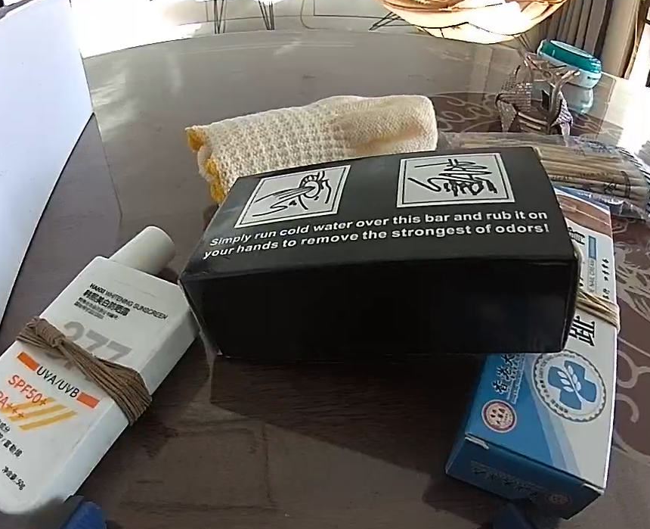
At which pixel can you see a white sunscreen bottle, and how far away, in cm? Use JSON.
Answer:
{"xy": [66, 374], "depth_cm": 11.4}

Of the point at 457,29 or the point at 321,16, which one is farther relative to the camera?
the point at 321,16

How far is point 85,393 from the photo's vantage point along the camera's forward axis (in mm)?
110

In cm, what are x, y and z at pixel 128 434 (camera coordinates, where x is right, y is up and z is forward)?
(-5.7, -4.7, 11.9)

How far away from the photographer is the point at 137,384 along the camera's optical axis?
0.11 meters

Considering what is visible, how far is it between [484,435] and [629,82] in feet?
2.15

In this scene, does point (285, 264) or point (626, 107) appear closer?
point (285, 264)

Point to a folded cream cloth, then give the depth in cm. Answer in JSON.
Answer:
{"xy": [323, 135], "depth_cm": 18.6}

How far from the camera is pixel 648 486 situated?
4.38 inches

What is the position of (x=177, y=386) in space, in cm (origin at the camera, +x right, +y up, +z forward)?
(-4.5, -3.6, 13.3)

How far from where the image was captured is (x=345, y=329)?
4.65 inches

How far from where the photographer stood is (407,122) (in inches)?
7.46

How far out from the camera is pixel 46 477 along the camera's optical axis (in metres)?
0.09

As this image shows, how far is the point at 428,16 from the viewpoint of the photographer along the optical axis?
1.64 m

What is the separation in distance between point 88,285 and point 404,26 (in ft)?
7.94

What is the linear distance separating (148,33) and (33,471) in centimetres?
286.9

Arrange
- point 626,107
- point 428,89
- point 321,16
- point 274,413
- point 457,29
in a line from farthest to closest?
1. point 321,16
2. point 457,29
3. point 626,107
4. point 428,89
5. point 274,413

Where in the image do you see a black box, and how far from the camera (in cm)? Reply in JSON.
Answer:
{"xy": [383, 267], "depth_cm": 10.3}

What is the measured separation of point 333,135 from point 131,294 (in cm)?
10.2

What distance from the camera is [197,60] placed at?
0.39 m
